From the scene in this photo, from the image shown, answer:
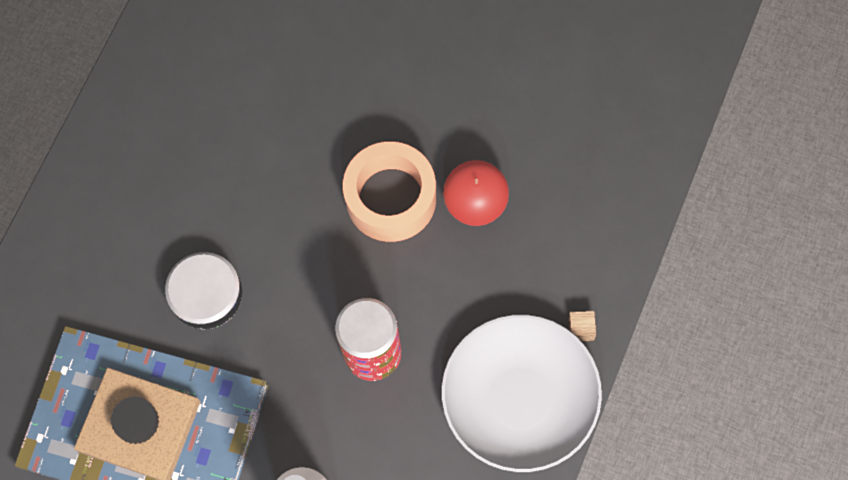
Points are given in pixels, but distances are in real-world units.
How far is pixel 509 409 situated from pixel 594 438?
3.025ft

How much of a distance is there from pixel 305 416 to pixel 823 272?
4.229 ft

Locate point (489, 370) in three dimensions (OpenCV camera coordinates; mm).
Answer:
(75, 149, 1678)

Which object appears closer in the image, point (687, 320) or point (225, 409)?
point (225, 409)

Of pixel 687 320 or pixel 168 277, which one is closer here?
pixel 168 277

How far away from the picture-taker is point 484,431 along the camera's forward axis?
1.653m

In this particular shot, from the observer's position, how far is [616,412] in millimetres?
2565

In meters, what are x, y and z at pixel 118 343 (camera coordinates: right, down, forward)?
(-0.349, 0.118, 1.683)

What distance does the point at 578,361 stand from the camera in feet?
5.441

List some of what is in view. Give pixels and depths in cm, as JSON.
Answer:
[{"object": "box", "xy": [147, 453], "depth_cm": 162.0}]

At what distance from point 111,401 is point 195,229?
0.764 ft

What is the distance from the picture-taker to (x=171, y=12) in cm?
183.3

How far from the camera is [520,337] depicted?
5.500 feet

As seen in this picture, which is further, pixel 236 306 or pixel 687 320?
pixel 687 320

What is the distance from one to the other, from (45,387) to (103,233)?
0.648 feet

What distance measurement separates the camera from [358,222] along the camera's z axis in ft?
5.613

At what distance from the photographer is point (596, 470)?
99.79 inches

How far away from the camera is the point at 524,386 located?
1672 mm
